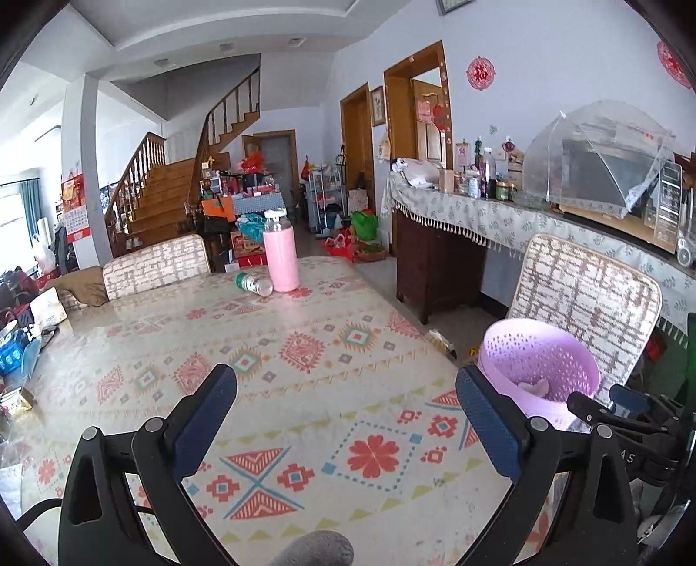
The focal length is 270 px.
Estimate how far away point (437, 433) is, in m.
0.254
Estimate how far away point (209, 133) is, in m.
3.922
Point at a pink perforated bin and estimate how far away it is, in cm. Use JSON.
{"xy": [527, 350], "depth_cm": 40.9}
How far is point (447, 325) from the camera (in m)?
1.749
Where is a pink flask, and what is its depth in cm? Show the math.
Location: (279, 234)
Edges: (275, 209), (286, 292)
Size in the image = sqrt((286 - 275)**2 + (292 - 209)**2) = 84 px
Physical size ~ 18.8 cm
Distance from the camera = focal length * physical size / size in the image = 270 * 18.8 / 84 = 60.4 cm
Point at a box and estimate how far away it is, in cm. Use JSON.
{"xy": [242, 246], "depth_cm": 261.5}
